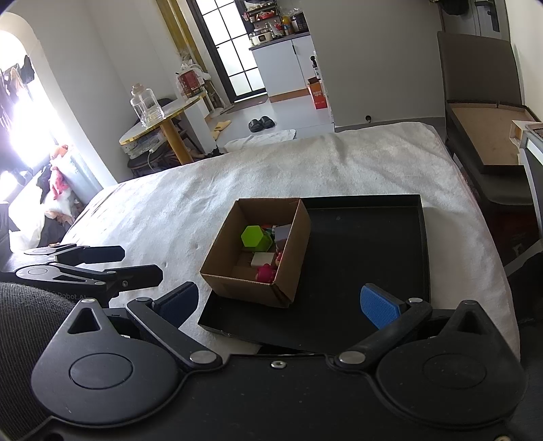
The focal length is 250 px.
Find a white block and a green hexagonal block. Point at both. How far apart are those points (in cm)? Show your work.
White block: pixel (263, 260), depth ≈ 50.4 cm
Green hexagonal block: pixel (253, 236), depth ≈ 50.6 cm
Difference in the image plane ≈ 5.1 cm
Depth difference = 50.6 − 50.4 = 0.2 cm
Total distance = √(difference in the image plane² + depth difference²) = √(5.1² + 0.2²) = 5.1 cm
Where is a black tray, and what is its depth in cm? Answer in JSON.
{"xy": [367, 258], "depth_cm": 45.8}
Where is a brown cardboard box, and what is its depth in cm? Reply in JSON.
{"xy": [288, 258], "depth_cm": 42.1}
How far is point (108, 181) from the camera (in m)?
1.635
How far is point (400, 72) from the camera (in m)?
1.304
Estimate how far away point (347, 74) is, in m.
1.412
